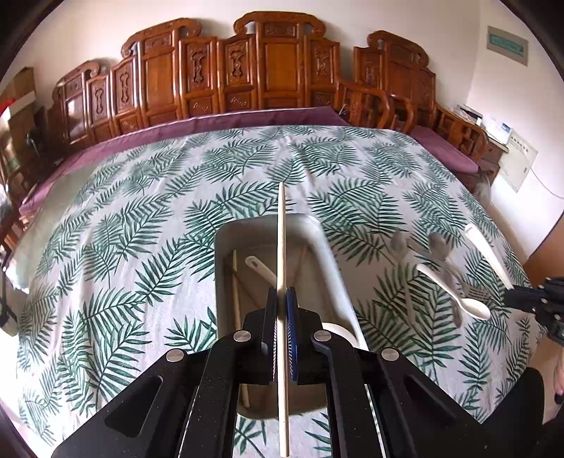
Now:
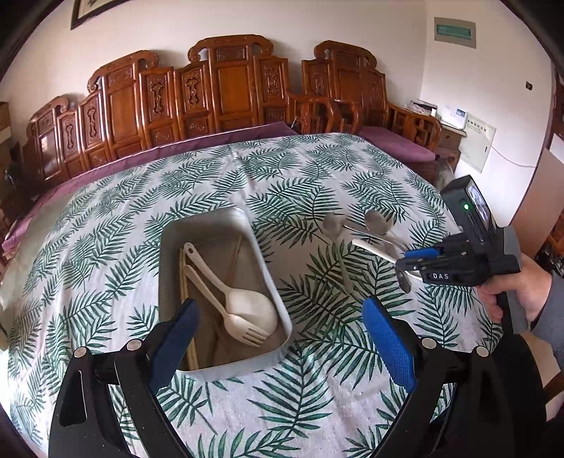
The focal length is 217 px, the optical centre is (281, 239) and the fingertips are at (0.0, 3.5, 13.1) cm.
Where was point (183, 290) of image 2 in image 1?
[236, 307]
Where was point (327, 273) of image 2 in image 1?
[393, 300]
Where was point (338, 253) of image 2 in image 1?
[403, 277]
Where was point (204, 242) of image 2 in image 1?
[262, 247]
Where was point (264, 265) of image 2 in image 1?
[340, 287]
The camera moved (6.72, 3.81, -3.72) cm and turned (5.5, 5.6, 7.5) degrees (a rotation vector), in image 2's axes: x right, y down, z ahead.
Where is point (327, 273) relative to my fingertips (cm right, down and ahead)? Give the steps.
Same point in image 1: (393, 300)
Lens distortion: too large to triangulate
Depth ≈ 28.7 cm
Right of the camera ≈ 6.2 cm
Down from the camera ≈ 4.6 cm
Offset = (right, down, depth) - fingertips = (6.2, 4.6, 28.7) - (0.0, 3.5, 13.1) = (6.2, 1.1, 15.6) cm
Is that point where the fingertips would close? no
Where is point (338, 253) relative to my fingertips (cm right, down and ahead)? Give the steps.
Same point in image 1: (403, 277)
Lens distortion: too large to triangulate
Depth ≈ 31.4 cm
Right of the camera ≈ 8.4 cm
Down from the camera ≈ 2.0 cm
Offset = (right, down, depth) - fingertips = (8.4, 2.0, 31.4) - (0.0, 3.5, 13.1) = (8.4, -1.5, 18.3) cm
Is that point where the fingertips would close? no
